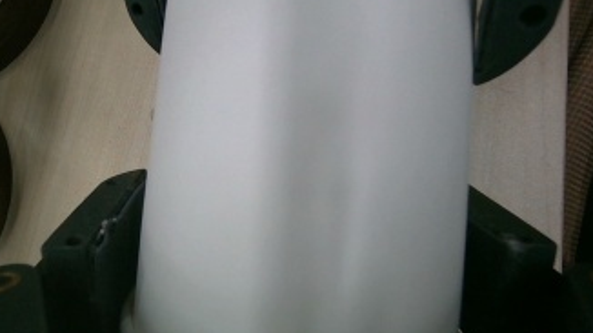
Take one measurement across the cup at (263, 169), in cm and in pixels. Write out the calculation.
Actual span ~ 4.9 cm
Edges: (148, 169), (468, 169)
Apparent span = 468 - 148 = 320 px
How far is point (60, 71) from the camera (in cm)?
17.3
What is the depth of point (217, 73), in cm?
5.3
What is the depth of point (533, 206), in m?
0.13
